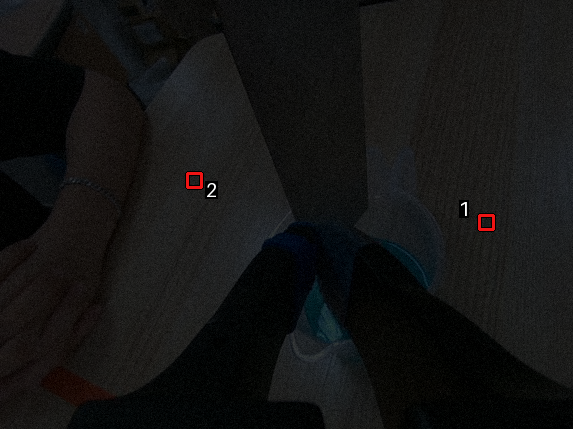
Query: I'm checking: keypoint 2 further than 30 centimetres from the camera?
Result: yes
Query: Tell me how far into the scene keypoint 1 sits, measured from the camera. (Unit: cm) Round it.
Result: 25 centimetres
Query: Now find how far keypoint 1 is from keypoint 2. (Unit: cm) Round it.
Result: 28 centimetres
